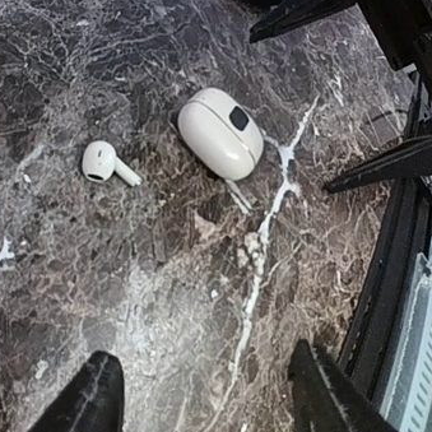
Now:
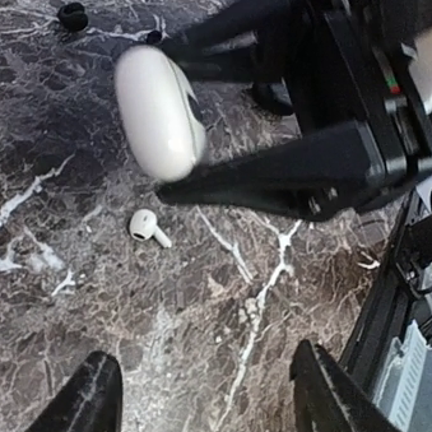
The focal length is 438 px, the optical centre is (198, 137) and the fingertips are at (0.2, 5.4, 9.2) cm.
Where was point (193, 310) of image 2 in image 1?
[177, 262]
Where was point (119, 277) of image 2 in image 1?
[73, 235]
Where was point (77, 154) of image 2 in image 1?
[6, 83]
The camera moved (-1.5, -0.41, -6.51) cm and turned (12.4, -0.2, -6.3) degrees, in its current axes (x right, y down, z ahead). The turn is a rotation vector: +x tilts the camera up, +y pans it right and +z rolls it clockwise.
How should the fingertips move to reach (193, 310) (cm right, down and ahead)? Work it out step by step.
Same point in image 1: (177, 262)
Lens distortion: too large to triangulate
Depth by eye ≈ 25.3 cm
Right of the camera ≈ -0.3 cm
Down from the camera ≈ 10.5 cm
From the fingertips = (right, down, depth) - fingertips = (-0.3, 10.5, 25.3) - (0.2, 5.4, 9.2) = (-0.5, 5.1, 16.1) cm
Between the fingers? no
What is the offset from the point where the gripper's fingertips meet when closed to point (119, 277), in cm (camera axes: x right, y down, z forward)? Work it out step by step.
Same point in image 1: (73, 235)
Lens distortion: small
Corrected for the turn = (73, 235) rotated by (-12.4, 0.2, 6.3) degrees = (49, 325)
Parallax in x = 49 - 119 = -70 px
Pixels from centre = 49 - 198 = -149 px
Depth = (focal length · move right - pixels from centre · move ahead) / parallax = (438 · (-1.5) - (-149) · (-6.51)) / (-70) = (-657 - 969.99) / (-70) = -1626.99 / (-70) = 23.2 cm
Right of the camera ≈ -4.4 cm
Down from the camera ≈ 7.8 cm
From the fingertips = (right, down, depth) - fingertips = (-4.4, 7.8, 23.2) - (0.2, 5.4, 9.2) = (-4.6, 2.4, 14.0) cm
Between the fingers? no
